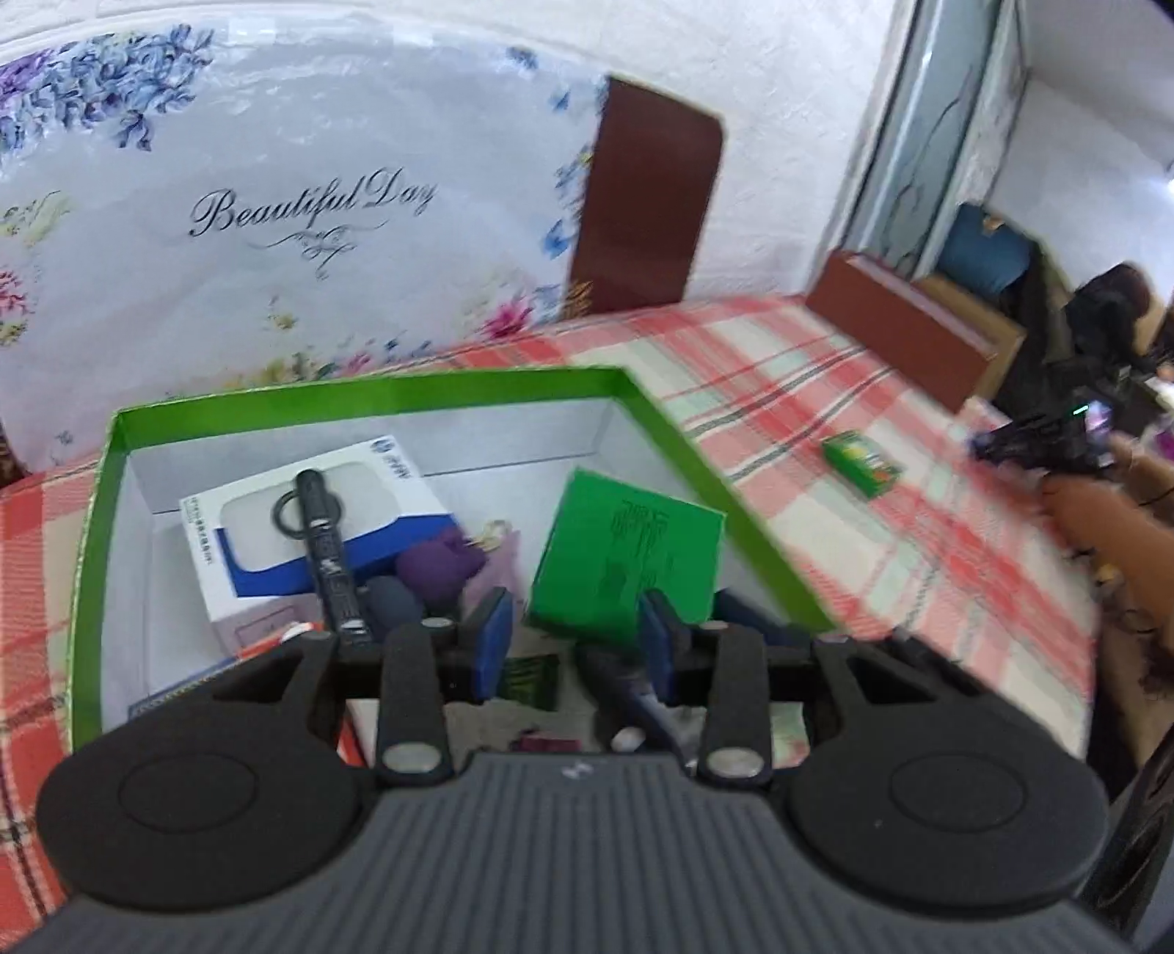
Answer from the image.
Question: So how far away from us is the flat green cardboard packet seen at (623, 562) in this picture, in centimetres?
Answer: 16.5 centimetres

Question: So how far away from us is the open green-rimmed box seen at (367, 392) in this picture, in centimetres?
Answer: 24.8 centimetres

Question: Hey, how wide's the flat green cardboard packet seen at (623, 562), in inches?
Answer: 2.2 inches

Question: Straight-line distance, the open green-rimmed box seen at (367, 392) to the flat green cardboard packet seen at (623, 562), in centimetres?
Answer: 15.5 centimetres

